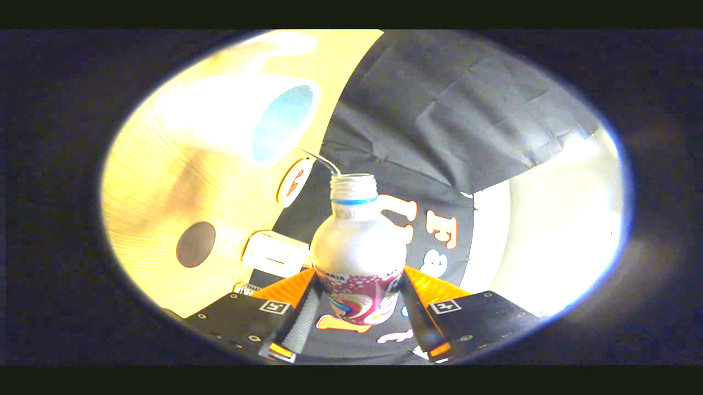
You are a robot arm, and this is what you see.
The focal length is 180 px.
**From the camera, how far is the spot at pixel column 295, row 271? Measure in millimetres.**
About 444 mm.

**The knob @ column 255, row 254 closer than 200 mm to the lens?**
No.

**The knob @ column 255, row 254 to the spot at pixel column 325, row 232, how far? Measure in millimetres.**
Roughly 421 mm in a straight line.

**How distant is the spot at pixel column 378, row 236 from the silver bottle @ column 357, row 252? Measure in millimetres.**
Just about 16 mm.

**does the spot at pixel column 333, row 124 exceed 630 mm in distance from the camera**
Yes.

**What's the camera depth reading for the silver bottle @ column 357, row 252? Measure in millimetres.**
Close to 95 mm.

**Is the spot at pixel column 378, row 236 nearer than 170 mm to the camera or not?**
Yes.

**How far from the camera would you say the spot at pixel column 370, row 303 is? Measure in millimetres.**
108 mm or so.

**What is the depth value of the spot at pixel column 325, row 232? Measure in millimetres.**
Roughly 107 mm.

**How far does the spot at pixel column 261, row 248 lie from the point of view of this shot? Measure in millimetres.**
Somewhere near 428 mm.

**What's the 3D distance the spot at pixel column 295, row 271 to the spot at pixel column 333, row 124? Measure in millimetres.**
Just about 786 mm.

